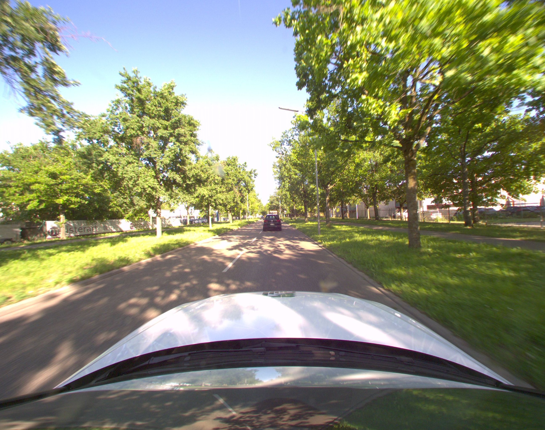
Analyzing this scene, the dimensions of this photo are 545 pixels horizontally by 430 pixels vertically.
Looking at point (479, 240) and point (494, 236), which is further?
point (494, 236)

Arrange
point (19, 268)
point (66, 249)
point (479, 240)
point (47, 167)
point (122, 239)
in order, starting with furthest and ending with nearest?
1. point (47, 167)
2. point (122, 239)
3. point (66, 249)
4. point (479, 240)
5. point (19, 268)

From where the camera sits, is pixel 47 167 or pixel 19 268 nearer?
pixel 19 268

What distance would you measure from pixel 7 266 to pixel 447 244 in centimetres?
1545

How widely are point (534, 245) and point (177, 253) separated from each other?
13.8 meters

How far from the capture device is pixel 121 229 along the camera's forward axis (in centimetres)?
2782

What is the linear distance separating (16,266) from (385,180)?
22215 millimetres

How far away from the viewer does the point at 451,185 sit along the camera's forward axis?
17.4 meters

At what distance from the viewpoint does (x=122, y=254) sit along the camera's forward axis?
335 inches

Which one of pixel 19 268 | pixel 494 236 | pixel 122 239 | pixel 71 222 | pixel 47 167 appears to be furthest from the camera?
pixel 71 222

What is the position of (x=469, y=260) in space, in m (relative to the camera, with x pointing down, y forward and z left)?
(1.23, 5.46, -5.17)

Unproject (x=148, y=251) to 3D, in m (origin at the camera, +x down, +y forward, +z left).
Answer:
(1.74, 9.44, 5.93)

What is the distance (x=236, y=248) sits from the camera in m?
9.80

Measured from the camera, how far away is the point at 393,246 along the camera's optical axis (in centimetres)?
777

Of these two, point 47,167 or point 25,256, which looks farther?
point 47,167

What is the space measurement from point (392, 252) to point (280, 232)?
1146cm

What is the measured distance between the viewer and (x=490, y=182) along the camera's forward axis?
658 inches

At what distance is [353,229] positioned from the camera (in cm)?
1588

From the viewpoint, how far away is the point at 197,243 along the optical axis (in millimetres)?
12697

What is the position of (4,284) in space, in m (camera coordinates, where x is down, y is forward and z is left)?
(1.62, 4.70, 6.27)

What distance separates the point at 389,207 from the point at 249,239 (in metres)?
49.8

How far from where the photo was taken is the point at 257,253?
827cm

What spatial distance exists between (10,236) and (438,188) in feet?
124
